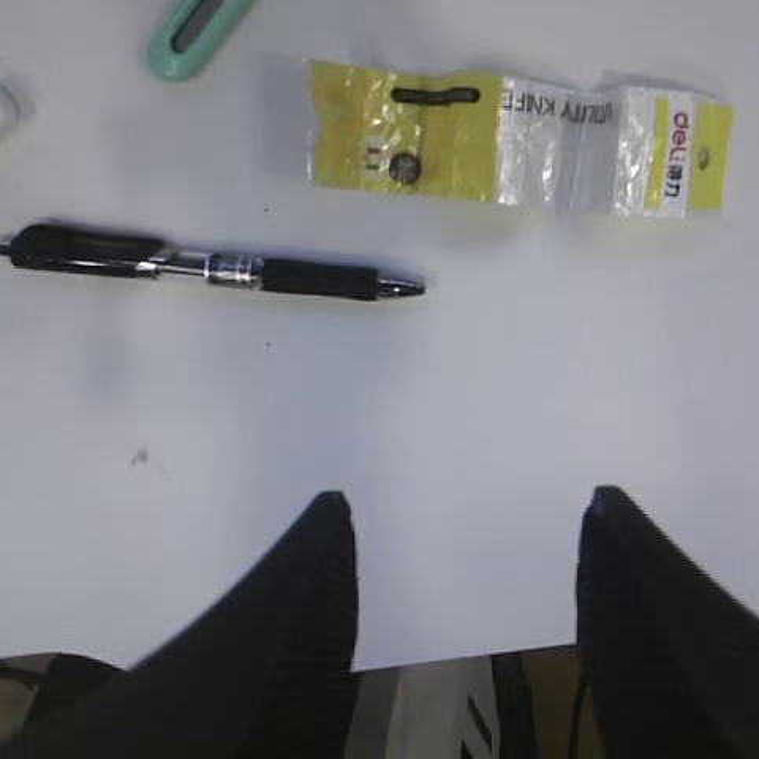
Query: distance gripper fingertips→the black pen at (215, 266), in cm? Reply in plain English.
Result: Measured from the fingertips, the black pen at (215, 266) is 17.0 cm away.
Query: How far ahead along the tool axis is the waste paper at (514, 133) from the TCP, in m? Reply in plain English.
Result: Depth-wise, along the approach, the waste paper at (514, 133) lies in front of the fingers by 0.148 m.
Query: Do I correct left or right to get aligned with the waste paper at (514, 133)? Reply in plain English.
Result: In this image, the waste paper at (514, 133) sits on the gripper's right.
